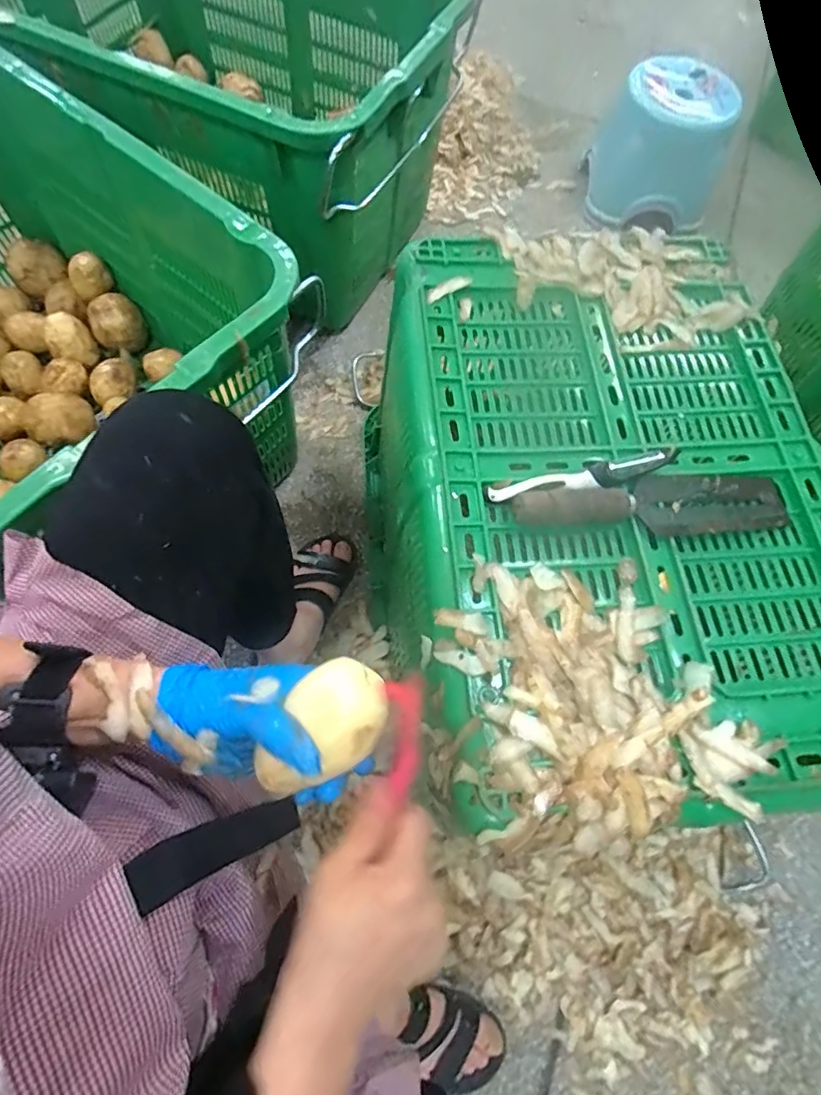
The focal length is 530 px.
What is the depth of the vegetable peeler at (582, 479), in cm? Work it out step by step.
Opposite edges: (485, 494), (673, 462)
Physical size: about 16.7 cm
Size in pixels = sqrt((673 - 485)^2 + (494 - 462)^2) = 191 px
Depth = focal length * physical size / size in pixels = 530 * 16.7 / 191 = 46.3 cm
